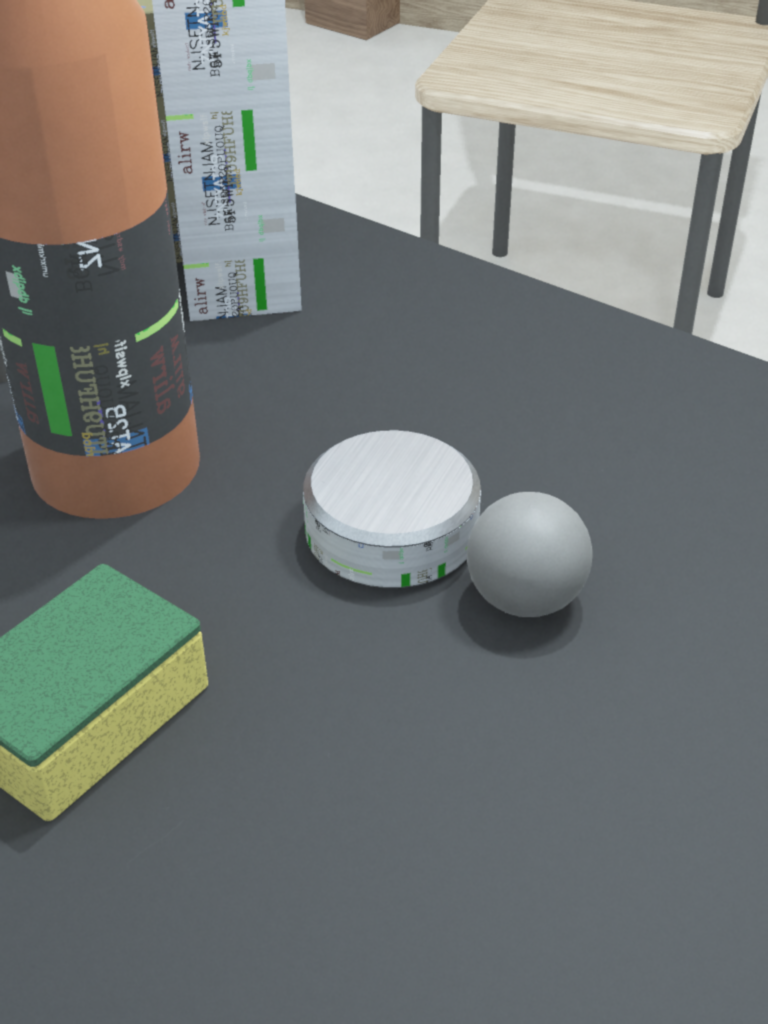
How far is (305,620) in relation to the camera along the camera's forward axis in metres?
0.613

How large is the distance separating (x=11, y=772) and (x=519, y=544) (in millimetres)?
230

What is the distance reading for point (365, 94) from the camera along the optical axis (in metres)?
2.859

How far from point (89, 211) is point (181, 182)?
0.193 metres

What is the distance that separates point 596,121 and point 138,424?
122.8 centimetres

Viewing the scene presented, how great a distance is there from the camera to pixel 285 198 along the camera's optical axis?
0.761 meters

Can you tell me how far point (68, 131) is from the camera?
536mm

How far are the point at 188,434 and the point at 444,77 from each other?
1266 mm

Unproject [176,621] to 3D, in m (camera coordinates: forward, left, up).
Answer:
(0.556, 0.087, -0.046)

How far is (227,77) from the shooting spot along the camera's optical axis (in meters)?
0.709

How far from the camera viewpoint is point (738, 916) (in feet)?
1.626

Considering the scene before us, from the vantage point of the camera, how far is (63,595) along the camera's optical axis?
568 millimetres

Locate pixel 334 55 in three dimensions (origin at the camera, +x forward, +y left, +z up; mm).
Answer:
(3020, 112, 1037)

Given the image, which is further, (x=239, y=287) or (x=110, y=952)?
(x=239, y=287)

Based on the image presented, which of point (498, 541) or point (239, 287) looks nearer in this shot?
point (498, 541)

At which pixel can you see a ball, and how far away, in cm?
(529, 554), 57.6 cm

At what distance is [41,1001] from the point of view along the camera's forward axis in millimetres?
471

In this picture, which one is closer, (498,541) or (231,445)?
(498,541)

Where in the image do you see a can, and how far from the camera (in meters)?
(391, 509), 0.618 meters
